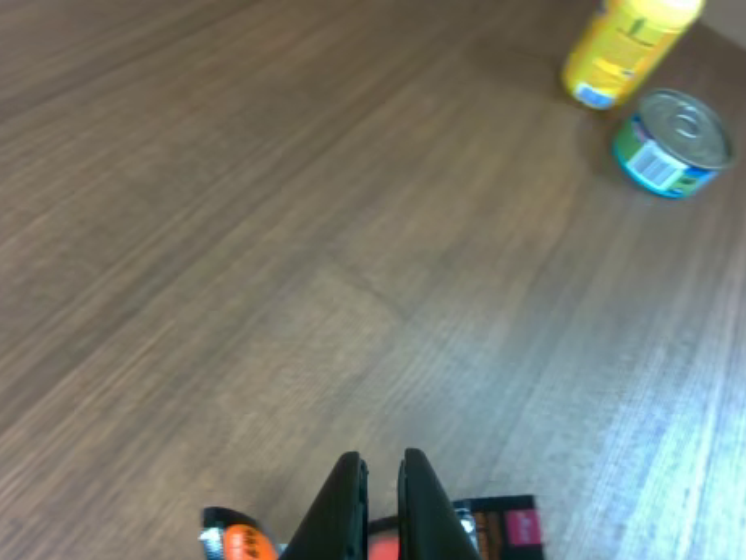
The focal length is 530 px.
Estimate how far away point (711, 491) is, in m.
0.265
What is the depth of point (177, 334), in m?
0.235
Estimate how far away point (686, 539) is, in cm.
24.8
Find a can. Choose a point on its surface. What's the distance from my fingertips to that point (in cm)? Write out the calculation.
Where the fingertips would meet: pixel (380, 478), depth ~ 9.5 cm
Can: pixel (670, 146), depth ~ 35.1 cm
Forward = object depth - fingertip depth = 35.1 - 9.5 = 25.6 cm
Right of the fingertips ~ 19.3 cm
Down from the fingertips ~ -13.2 cm
Distance = sqrt(forward**2 + right**2 + down**2) = sqrt(25.6**2 + 19.3**2 + (-13.2)**2) = 34.7 cm
